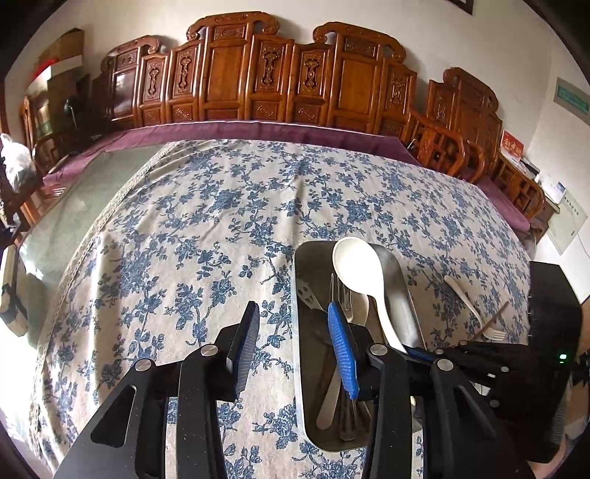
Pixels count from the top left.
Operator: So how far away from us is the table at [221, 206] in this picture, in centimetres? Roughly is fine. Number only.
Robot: 36
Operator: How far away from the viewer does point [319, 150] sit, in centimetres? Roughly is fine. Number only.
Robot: 55
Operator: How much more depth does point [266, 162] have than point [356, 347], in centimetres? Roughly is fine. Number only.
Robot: 39
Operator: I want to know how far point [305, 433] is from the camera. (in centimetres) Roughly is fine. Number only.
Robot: 12
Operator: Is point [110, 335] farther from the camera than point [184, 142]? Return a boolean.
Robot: False
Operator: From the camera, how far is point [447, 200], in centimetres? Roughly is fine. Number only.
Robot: 49
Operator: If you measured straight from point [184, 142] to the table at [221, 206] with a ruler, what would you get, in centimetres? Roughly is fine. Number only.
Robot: 34
